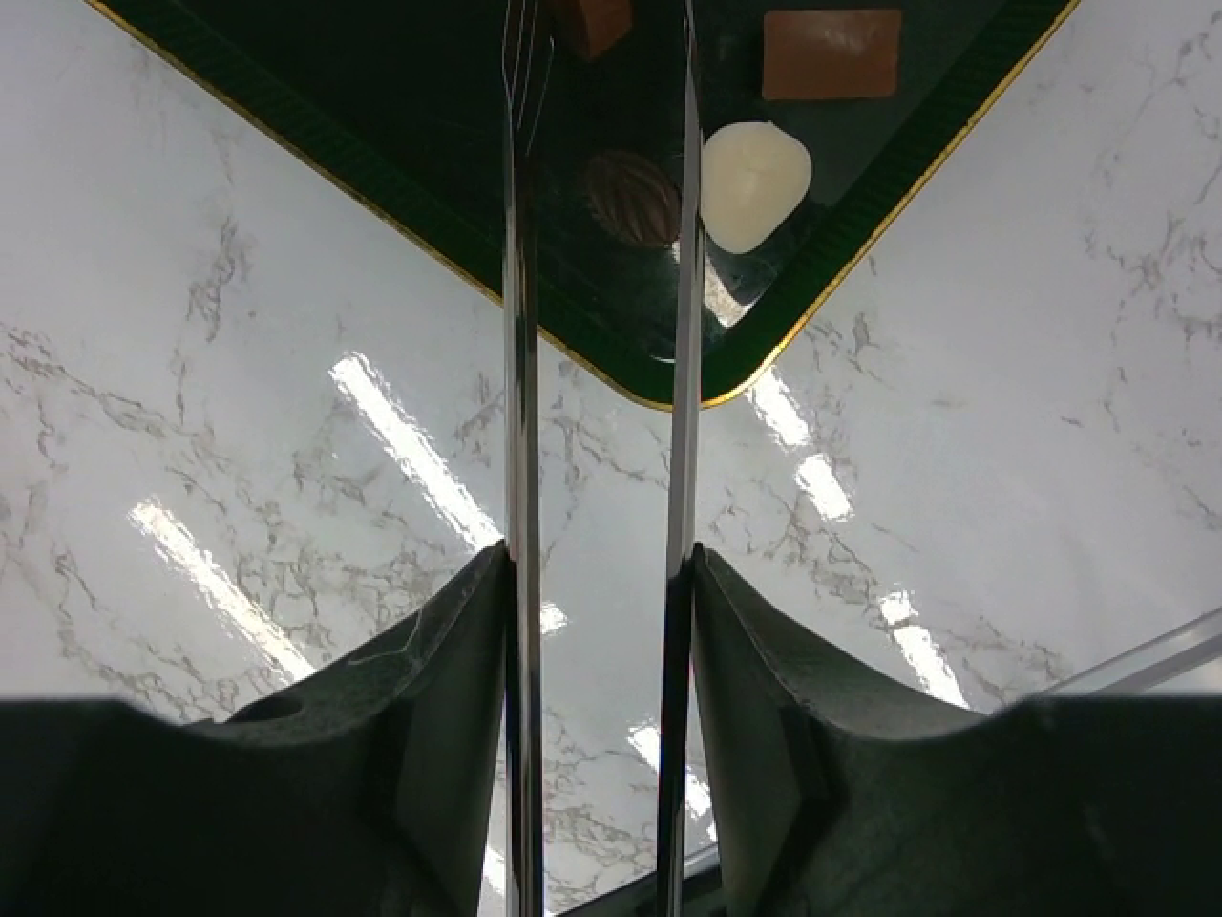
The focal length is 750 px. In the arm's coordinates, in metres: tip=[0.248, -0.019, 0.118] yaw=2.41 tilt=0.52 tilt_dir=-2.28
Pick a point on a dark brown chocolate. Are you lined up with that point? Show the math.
Dark brown chocolate: pixel (592, 27)
Where the gripper would land: (604, 411)
Error right in the picture ≈ -0.002 m
Error up in the picture ≈ 0.110 m
Picture right, in the arm's axes = (cos(yaw), sin(yaw)) = (cos(2.41), sin(2.41)) = (-0.744, 0.668)
Picture up, in the arm's axes = (-sin(yaw), cos(yaw)) = (-0.668, -0.744)
Move = error right · picture right + error up · picture up = -0.002 · (-0.744, 0.668) + 0.110 · (-0.668, -0.744) = (-0.072, -0.083) m
Goal = tip + move = (0.248, -0.019) + (-0.072, -0.083) = (0.176, -0.102) m
Length of the move = √((-0.072)² + (-0.083)²) = 0.110 m
Lined up (within 0.02 m)? 0.110 ≥ 0.02, so no
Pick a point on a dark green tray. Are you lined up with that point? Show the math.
Dark green tray: pixel (379, 90)
Where the gripper would land: (604, 411)
Error right in the picture ≈ -0.064 m
Error up in the picture ≈ 0.098 m
Picture right, in the arm's axes = (cos(yaw), sin(yaw)) = (cos(2.41), sin(2.41)) = (-0.744, 0.668)
Picture up, in the arm's axes = (-sin(yaw), cos(yaw)) = (-0.668, -0.744)
Move = error right · picture right + error up · picture up = -0.064 · (-0.744, 0.668) + 0.098 · (-0.668, -0.744) = (-0.018, -0.116) m
Goal = tip + move = (0.248, -0.019) + (-0.018, -0.116) = (0.230, -0.135) m
Length of the move = √((-0.018)² + (-0.116)²) = 0.117 m
Lined up (within 0.02 m)? 0.117 ≥ 0.02, so no
